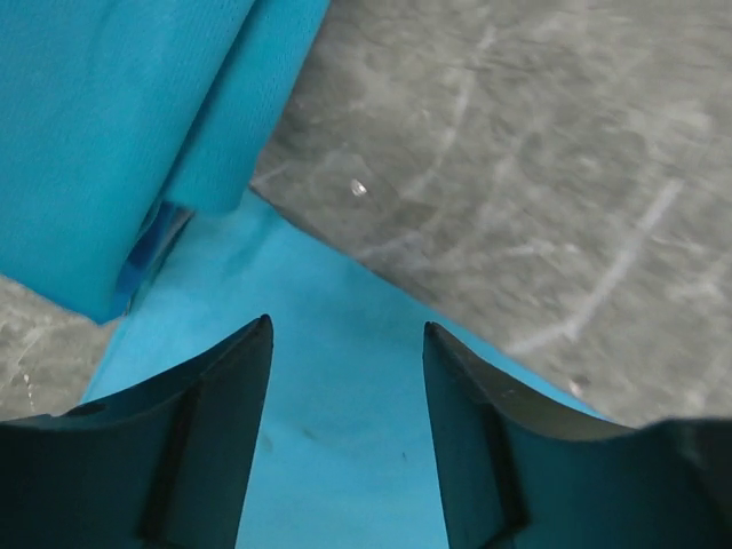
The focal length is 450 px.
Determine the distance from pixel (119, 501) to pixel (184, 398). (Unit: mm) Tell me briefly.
About 23 mm apart.
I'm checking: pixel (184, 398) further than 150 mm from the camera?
Nope.
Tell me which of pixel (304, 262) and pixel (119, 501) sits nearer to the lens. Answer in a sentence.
Pixel (119, 501) is closer to the camera.
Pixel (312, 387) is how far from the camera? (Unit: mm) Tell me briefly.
Somewhere near 234 mm.
